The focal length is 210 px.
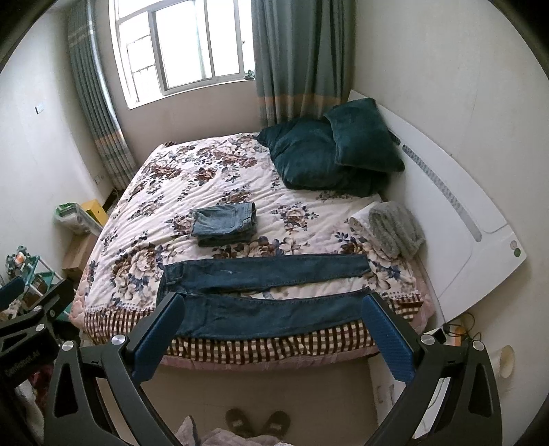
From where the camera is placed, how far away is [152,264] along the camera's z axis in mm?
866

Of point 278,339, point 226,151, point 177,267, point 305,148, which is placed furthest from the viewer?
point 226,151

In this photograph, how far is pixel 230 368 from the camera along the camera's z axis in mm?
628

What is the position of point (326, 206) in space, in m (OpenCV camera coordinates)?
(0.281, -0.131, 1.096)

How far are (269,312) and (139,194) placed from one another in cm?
120.5

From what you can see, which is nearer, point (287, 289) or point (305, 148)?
point (287, 289)

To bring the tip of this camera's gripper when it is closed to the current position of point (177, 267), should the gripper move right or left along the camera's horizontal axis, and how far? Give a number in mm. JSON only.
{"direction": "left", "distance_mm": 418}

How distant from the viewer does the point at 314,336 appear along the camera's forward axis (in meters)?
0.655

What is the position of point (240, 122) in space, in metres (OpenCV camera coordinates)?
(-0.337, -1.094, 1.908)

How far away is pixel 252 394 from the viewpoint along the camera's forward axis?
0.861 meters

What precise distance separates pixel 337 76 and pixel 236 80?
0.936 meters

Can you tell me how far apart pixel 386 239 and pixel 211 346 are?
83.1 cm

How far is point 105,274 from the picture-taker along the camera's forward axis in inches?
32.10

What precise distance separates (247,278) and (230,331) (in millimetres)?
227

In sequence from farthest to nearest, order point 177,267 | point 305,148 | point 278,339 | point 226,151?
1. point 226,151
2. point 305,148
3. point 177,267
4. point 278,339

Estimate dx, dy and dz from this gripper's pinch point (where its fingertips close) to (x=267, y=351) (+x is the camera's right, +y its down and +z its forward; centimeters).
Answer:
(-2.1, 36.6, 49.2)

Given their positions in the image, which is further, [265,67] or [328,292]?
[265,67]

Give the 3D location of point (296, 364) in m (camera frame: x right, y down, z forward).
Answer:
(0.082, 0.474, 0.635)

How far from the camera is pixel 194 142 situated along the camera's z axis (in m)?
1.729

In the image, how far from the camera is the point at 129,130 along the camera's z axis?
5.800ft

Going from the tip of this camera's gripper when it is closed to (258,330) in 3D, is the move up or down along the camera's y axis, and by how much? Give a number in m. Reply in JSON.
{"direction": "down", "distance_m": 0.308}

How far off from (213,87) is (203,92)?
0.385ft

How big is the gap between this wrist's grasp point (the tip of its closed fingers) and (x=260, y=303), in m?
0.662

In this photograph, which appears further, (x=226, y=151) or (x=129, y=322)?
(x=226, y=151)

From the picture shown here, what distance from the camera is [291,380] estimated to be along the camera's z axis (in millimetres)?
910

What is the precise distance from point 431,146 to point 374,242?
0.568 metres

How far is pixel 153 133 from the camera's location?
1863 mm
